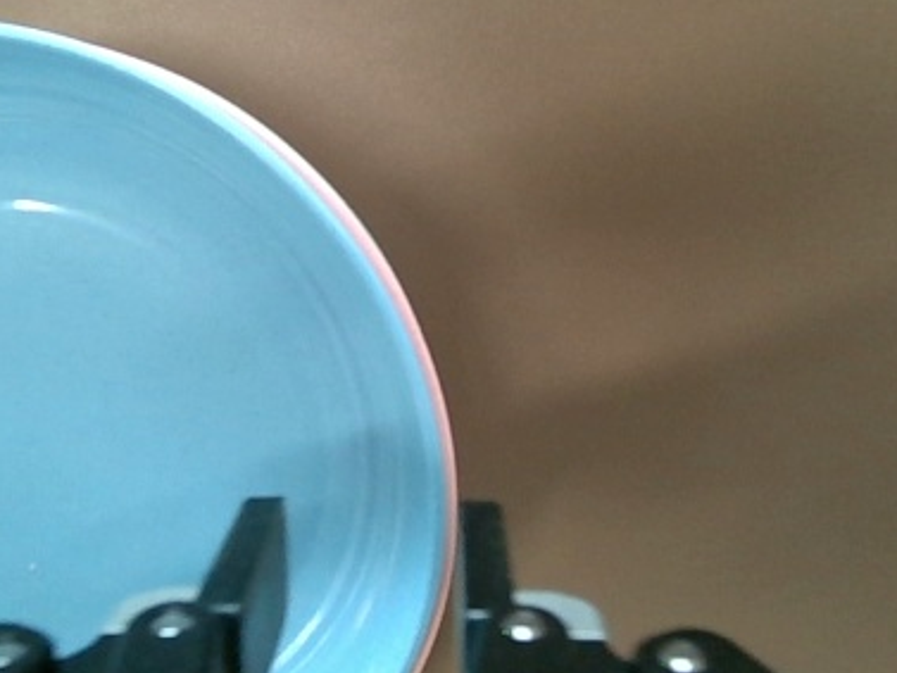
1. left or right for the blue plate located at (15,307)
left
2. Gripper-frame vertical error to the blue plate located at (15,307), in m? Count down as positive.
-0.032
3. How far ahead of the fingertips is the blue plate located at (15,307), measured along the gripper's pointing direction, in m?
0.064
